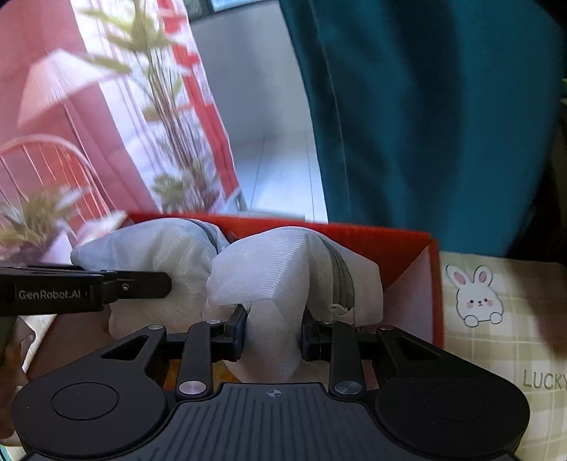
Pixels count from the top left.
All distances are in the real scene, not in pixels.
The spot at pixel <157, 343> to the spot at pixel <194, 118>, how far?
84.9 cm

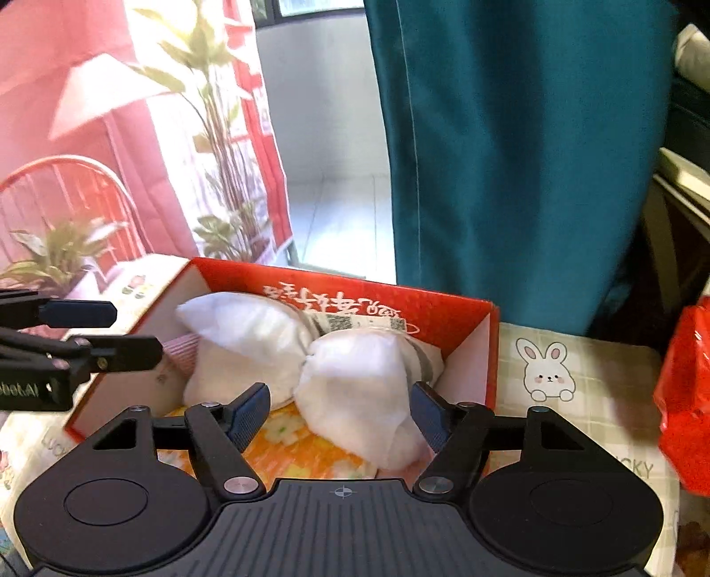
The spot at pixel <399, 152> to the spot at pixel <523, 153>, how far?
12.6 cm

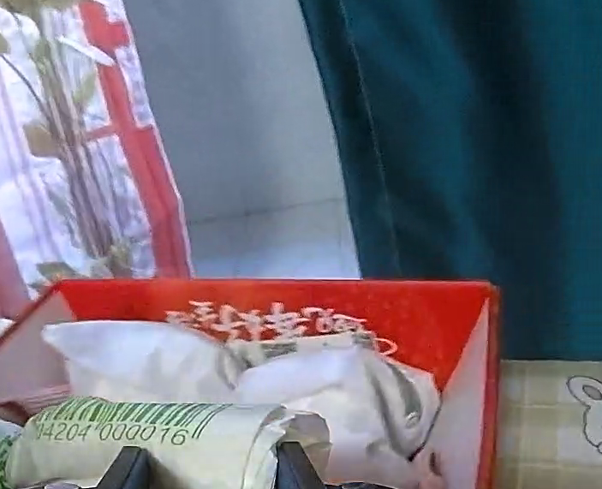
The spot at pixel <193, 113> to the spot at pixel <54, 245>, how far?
127.3 cm

